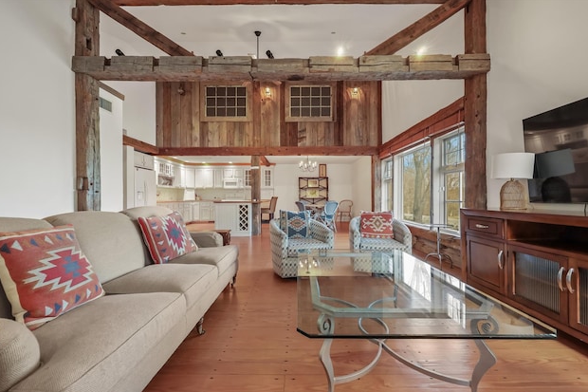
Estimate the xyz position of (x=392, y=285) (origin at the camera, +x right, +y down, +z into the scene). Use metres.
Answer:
(0.77, 0.70, 2.06)

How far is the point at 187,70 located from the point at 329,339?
3.07 m

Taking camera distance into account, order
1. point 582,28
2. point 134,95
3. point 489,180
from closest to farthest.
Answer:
1. point 582,28
2. point 489,180
3. point 134,95

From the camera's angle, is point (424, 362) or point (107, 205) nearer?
point (424, 362)

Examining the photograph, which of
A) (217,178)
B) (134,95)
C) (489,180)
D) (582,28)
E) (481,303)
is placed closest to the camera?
(481,303)

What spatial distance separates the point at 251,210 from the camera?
673 cm

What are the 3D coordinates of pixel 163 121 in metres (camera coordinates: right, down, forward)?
(-3.25, -1.84, 6.60)

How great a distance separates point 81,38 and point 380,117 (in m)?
5.71

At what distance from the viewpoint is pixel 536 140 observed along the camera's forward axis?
2.28 metres

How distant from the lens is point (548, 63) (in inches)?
90.9

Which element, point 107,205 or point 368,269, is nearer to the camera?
point 368,269

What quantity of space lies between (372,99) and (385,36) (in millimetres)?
1970

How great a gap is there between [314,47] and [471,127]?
3191mm

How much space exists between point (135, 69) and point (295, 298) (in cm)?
305

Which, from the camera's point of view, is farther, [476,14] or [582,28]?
[476,14]

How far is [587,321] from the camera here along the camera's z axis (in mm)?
1564

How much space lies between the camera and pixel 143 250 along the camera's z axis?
219 centimetres

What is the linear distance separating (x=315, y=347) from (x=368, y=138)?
564 cm

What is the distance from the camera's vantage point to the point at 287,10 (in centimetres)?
390

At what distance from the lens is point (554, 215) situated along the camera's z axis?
172 cm

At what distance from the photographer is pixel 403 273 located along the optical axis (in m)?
2.18

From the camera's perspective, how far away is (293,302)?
2.50 m

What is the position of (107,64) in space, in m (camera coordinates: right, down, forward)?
(-2.12, -1.50, 3.03)
